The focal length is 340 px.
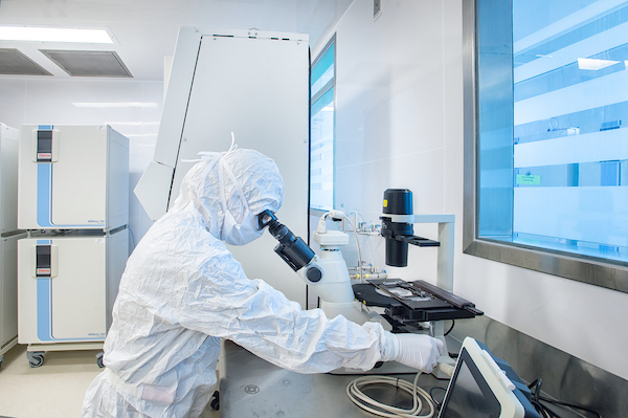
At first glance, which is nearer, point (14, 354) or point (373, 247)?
point (373, 247)

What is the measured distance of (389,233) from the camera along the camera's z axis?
93cm

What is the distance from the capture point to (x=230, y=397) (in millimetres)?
847

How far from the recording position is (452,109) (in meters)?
1.15

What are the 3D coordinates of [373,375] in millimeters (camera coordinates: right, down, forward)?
(161, 454, 918)

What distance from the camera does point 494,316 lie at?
0.98 meters

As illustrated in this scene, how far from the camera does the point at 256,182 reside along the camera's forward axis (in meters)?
1.00

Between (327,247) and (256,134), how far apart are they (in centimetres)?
63

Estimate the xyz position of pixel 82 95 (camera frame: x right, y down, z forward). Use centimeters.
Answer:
(-247, -120, 358)

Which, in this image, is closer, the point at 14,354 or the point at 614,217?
the point at 614,217

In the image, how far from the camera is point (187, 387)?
885 millimetres

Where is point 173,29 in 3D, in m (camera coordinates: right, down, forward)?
(-1.04, -1.32, 2.47)

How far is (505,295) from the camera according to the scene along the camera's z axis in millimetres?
945

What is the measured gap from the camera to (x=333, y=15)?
2.33 meters

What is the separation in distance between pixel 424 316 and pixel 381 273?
0.53 meters

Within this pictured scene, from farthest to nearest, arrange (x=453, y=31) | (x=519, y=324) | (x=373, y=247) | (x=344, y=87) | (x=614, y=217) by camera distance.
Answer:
(x=344, y=87) → (x=373, y=247) → (x=453, y=31) → (x=519, y=324) → (x=614, y=217)

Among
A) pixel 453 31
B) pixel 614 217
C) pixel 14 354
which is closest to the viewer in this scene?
pixel 614 217

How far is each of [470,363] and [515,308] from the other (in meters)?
0.44

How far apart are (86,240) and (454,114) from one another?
2.64 metres

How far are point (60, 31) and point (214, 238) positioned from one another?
2566 mm

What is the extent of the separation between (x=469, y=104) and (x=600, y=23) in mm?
362

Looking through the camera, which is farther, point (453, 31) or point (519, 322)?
point (453, 31)

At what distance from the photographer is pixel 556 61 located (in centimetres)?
85
